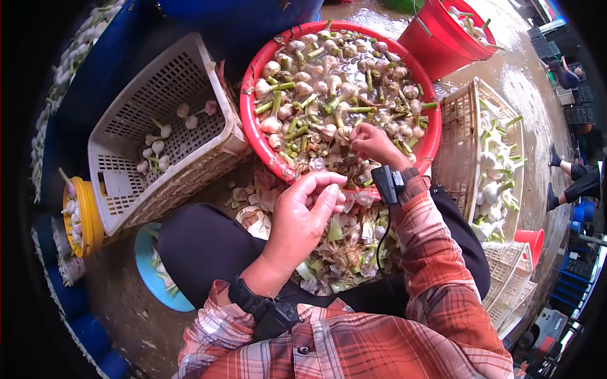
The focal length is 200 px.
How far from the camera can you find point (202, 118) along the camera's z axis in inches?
23.40

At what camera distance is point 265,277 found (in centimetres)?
20.2

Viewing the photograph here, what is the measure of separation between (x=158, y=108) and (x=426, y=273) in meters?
0.903

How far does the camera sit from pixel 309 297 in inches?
15.58

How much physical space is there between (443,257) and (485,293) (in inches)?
7.07

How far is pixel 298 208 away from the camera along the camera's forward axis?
0.741 feet

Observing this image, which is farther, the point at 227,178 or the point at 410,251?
the point at 227,178

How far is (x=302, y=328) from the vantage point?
21.1 cm

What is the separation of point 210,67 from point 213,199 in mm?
443

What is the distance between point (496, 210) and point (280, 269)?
0.618 meters

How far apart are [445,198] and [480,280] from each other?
0.258 m

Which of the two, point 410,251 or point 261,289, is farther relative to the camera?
point 410,251

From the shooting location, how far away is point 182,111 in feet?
1.789

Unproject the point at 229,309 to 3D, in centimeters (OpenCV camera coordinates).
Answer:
(-11.3, 14.8, 19.3)

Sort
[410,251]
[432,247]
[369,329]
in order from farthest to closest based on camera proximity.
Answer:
[410,251], [432,247], [369,329]

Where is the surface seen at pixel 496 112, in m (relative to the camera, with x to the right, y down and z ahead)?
(0.622, -0.278, 0.426)

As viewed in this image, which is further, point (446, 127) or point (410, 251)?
point (446, 127)

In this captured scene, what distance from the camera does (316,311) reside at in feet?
0.912

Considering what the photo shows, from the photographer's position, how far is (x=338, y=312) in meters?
0.293

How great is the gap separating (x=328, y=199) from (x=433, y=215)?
0.615 feet

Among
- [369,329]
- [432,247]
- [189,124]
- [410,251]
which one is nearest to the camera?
[369,329]

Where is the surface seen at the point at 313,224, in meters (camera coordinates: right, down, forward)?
(-0.007, 0.036, 0.217)

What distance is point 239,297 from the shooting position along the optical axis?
7.74 inches
